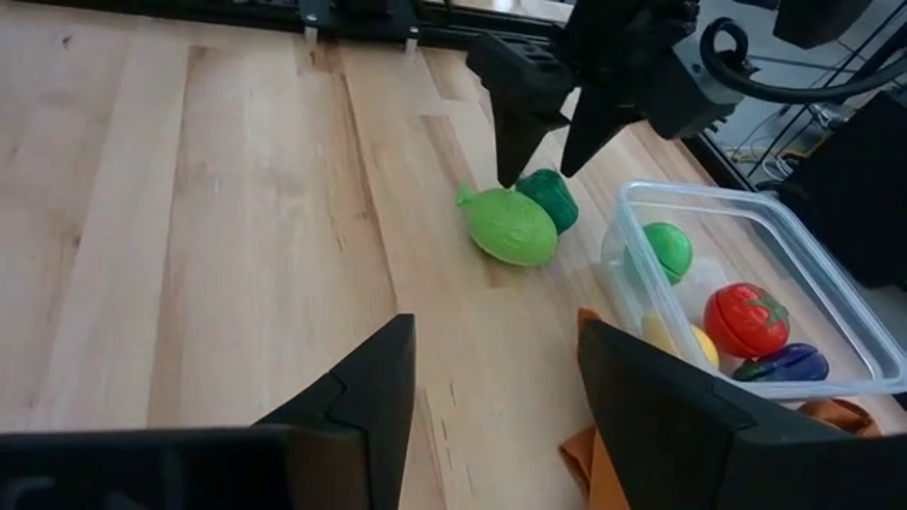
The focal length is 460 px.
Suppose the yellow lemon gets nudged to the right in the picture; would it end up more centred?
No
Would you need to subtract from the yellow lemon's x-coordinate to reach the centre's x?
Yes
